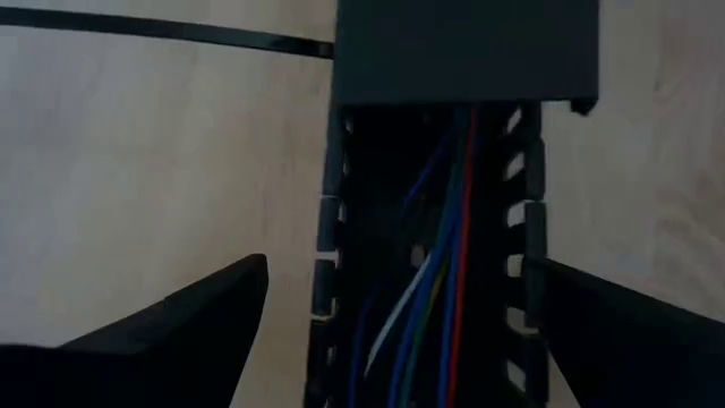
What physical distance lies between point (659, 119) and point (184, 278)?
17.4cm

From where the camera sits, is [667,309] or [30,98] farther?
[30,98]

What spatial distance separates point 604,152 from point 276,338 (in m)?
0.127

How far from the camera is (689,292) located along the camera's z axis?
112 millimetres

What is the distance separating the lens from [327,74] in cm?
13.9

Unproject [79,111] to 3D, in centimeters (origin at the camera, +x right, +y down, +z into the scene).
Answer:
(-11.8, -4.0, 15.0)

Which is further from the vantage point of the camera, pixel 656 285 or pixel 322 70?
pixel 322 70

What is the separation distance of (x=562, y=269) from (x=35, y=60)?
21.9 centimetres

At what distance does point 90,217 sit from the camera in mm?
140

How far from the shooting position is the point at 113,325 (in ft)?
0.212

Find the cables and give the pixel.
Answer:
(448, 309)

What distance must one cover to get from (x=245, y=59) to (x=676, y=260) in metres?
0.166

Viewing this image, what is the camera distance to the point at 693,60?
12.5 centimetres

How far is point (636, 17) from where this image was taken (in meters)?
0.130

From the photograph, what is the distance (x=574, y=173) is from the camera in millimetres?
122

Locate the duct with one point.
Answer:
(339, 261)

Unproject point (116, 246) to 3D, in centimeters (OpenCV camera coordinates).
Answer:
(-9.4, 1.5, 13.7)

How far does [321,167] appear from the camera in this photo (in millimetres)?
133

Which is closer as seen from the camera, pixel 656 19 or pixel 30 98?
pixel 656 19
